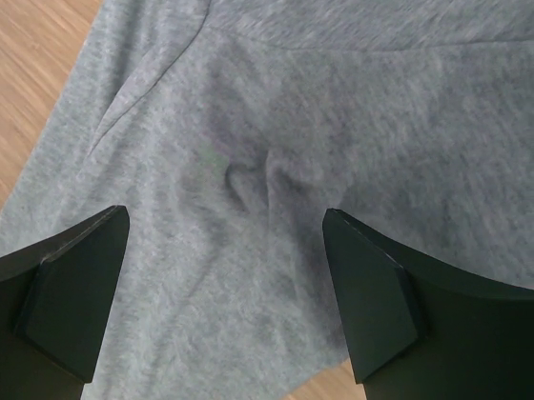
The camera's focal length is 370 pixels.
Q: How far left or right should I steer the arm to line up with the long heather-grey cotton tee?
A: right: 1.6cm
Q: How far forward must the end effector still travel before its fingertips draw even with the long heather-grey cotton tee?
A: 6.0cm
